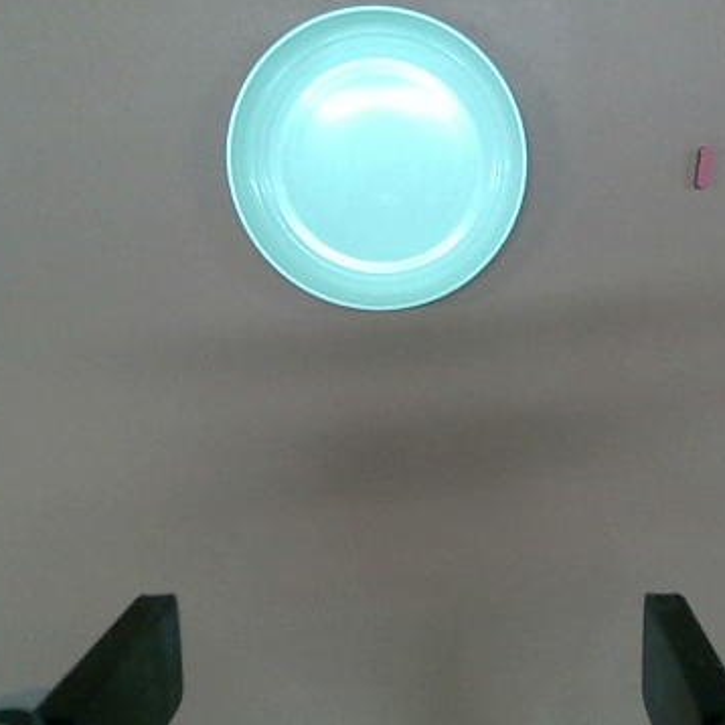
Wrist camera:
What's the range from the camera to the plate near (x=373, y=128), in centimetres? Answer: It's 53 centimetres away.
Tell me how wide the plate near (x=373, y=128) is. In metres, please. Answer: Best guess: 0.20 metres.
